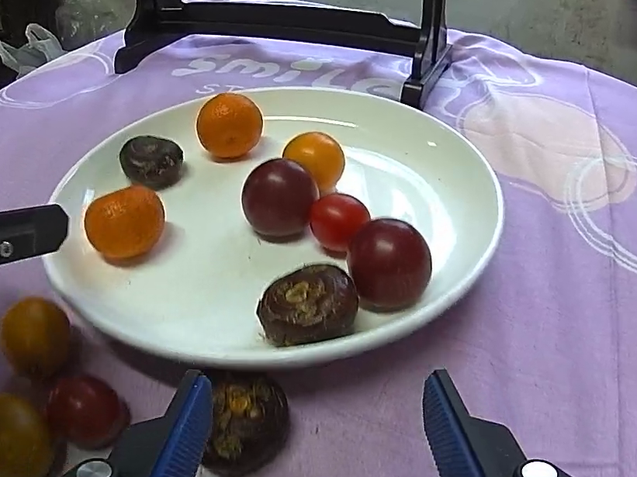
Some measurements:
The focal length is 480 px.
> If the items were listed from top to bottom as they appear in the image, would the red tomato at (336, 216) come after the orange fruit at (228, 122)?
yes
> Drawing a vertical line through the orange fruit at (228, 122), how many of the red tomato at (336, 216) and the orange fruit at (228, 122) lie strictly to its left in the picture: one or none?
none
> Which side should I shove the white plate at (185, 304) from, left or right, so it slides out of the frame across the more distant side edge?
left
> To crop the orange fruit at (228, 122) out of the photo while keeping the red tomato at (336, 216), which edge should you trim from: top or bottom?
top
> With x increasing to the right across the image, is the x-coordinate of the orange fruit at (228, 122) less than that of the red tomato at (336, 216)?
yes
